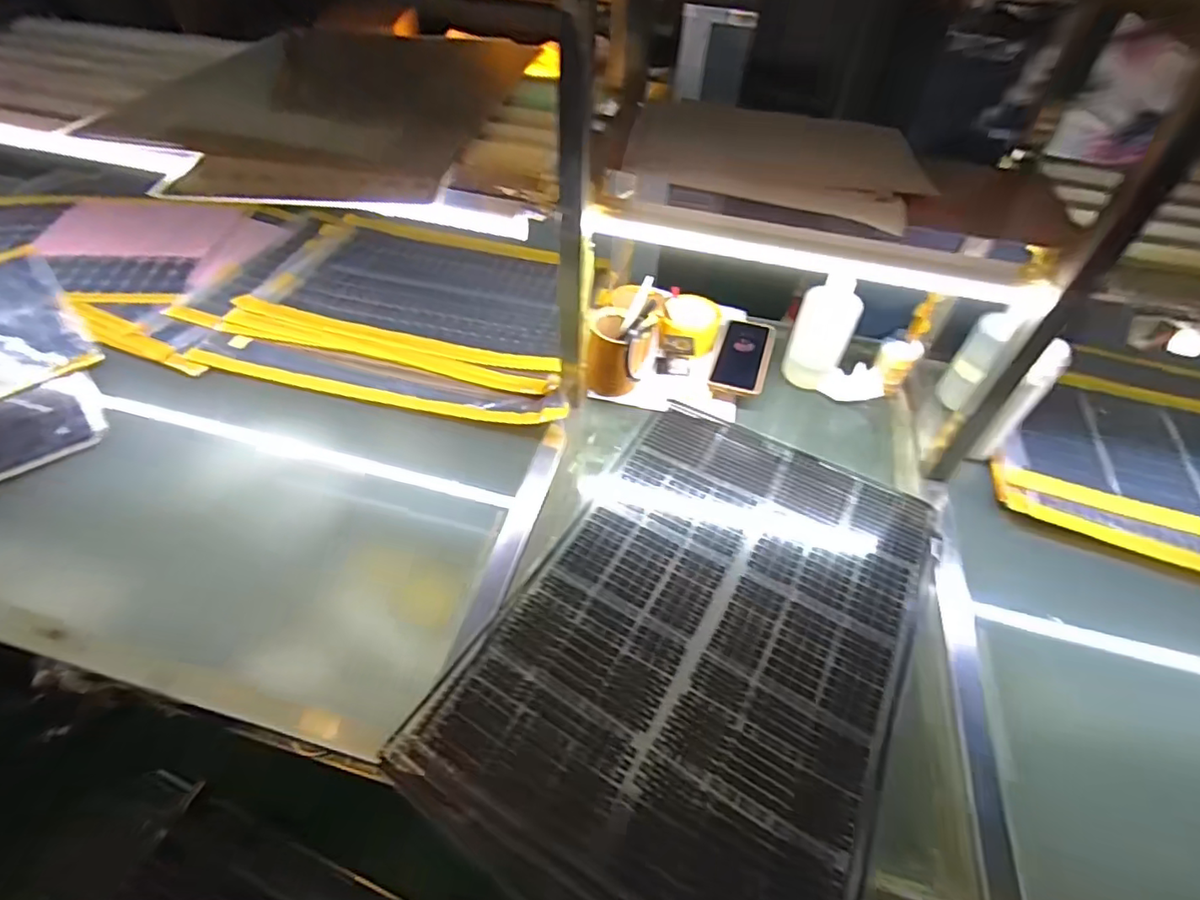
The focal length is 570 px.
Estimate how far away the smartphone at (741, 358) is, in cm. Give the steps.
Edges: (752, 321), (732, 393)
Actual span across the line of sight ~ 11.4 cm
Apparent span = sqrt((752 - 732)**2 + (393 - 321)**2) = 75 px
Depth = focal length * actual span / apparent span = 570 * 11.4 / 75 = 86.6 cm
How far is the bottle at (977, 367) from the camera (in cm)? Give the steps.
Edges: (1008, 311), (944, 407)
Actual span across the line of sight ~ 16.5 cm
Apparent span = sqrt((1008 - 944)**2 + (407 - 311)**2) = 115 px
Depth = focal length * actual span / apparent span = 570 * 16.5 / 115 = 81.8 cm
